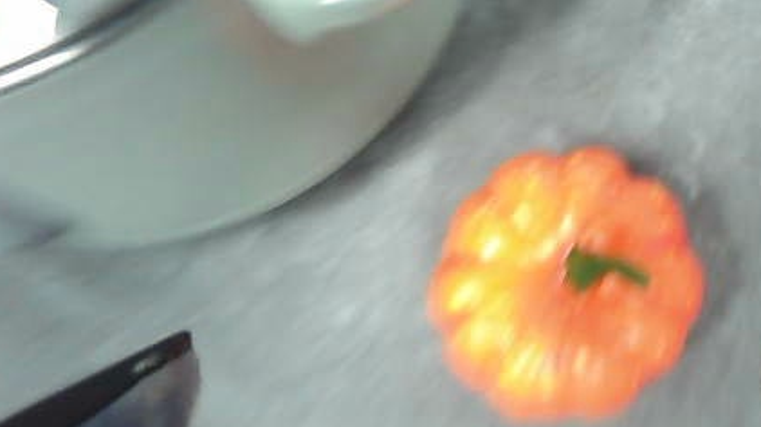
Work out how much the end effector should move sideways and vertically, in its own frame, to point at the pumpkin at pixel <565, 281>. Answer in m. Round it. Right by 0.02 m, then down by 0.03 m
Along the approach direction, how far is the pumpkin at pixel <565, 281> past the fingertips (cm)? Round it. Roughly 9 cm
